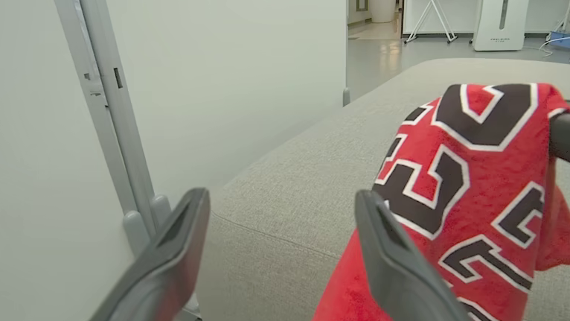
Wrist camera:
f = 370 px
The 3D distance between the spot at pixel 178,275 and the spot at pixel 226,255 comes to 16.1 inches.
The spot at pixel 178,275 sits 3.0 inches from the camera.
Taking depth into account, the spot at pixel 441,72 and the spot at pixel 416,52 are 109.5 inches apart.
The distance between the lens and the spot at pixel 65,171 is 22.7 inches.
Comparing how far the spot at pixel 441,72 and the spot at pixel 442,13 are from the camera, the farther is the spot at pixel 442,13.
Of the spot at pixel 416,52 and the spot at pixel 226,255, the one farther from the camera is the spot at pixel 416,52.
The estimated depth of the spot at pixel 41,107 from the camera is 21.0 inches.
